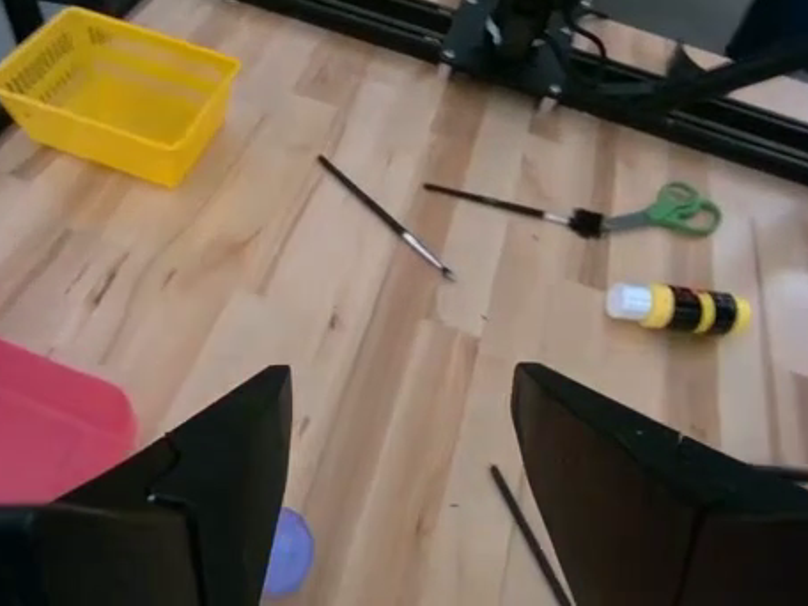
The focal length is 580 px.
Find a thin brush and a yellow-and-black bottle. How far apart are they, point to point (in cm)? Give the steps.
Thin brush: pixel (385, 217), depth ≈ 45.5 cm
Yellow-and-black bottle: pixel (677, 305), depth ≈ 41.4 cm
Gap across the image ≈ 22.2 cm
Depth gap = 45.5 − 41.4 = 4.1 cm
Total distance = √(gap across the image² + depth gap²) = √(22.2² + 4.1²) = 22.6 cm
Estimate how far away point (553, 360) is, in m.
0.41
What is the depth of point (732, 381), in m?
0.42
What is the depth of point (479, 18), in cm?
58.1
